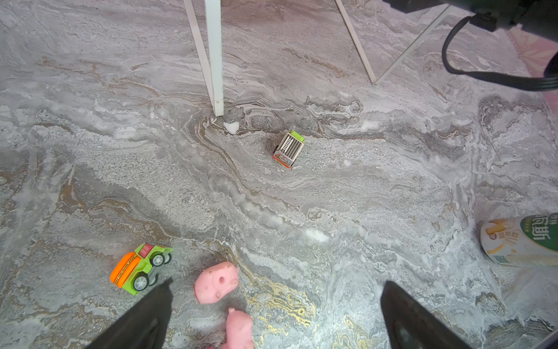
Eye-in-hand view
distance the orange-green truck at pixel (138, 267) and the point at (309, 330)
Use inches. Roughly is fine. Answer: 8
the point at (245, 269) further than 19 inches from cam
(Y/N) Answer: N
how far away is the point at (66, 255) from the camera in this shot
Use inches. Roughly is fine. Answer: 9
